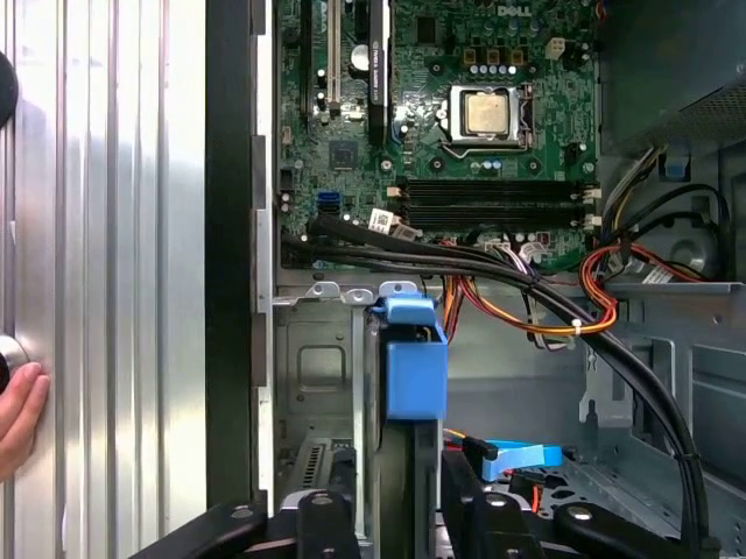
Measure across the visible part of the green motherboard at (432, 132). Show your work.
Real size ≈ 24.7 cm
Edges: (279, 132), (596, 134)
Size in pixels = √((596 − 279)² + (134 − 132)²) = 317 px
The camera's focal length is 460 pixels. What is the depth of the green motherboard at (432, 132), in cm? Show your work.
Depth = focal length × real size / size in pixels = 460 × 24.7 / 317 = 35.8 cm
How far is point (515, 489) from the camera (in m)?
0.224
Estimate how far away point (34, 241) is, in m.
0.358
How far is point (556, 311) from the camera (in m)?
0.288
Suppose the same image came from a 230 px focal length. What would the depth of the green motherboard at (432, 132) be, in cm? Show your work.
Depth = focal length × real size / size in pixels = 230 × 24.7 / 317 = 17.9 cm
